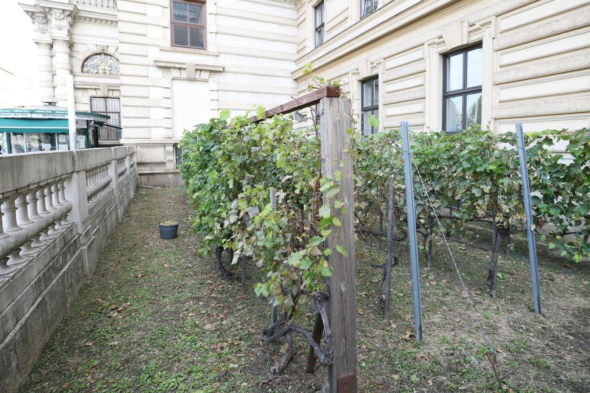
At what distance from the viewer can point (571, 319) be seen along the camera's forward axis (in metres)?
3.36

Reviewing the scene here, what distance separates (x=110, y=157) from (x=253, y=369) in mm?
5710

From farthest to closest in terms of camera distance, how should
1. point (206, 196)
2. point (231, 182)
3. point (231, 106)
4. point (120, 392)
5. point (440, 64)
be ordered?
point (231, 106)
point (440, 64)
point (206, 196)
point (231, 182)
point (120, 392)

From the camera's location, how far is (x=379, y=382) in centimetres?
262

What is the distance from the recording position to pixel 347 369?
2.19 metres

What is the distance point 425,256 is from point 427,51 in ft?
19.0

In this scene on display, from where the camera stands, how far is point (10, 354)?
98.0 inches

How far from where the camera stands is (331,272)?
2015 mm

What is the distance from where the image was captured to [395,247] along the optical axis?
5777mm

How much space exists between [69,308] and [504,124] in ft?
25.8

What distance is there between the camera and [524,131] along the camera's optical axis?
6.33m

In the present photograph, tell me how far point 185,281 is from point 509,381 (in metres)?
3.72

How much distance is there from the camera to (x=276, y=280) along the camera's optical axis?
7.72ft

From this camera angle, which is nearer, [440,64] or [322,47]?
[440,64]

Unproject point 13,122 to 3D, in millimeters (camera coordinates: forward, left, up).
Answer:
(14811, 11662, 3124)

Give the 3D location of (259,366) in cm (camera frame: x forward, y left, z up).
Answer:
(287, 28, -139)

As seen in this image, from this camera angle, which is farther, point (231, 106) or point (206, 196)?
point (231, 106)

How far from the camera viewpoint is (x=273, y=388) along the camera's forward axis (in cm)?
262

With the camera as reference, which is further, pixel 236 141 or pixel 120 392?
pixel 236 141

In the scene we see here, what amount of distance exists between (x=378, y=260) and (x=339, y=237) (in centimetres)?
299

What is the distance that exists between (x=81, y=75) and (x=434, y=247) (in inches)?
937

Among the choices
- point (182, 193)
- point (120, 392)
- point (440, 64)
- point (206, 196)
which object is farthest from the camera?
point (182, 193)

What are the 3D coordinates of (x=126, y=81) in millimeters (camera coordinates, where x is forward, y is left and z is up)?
(13763, 6684, 4626)
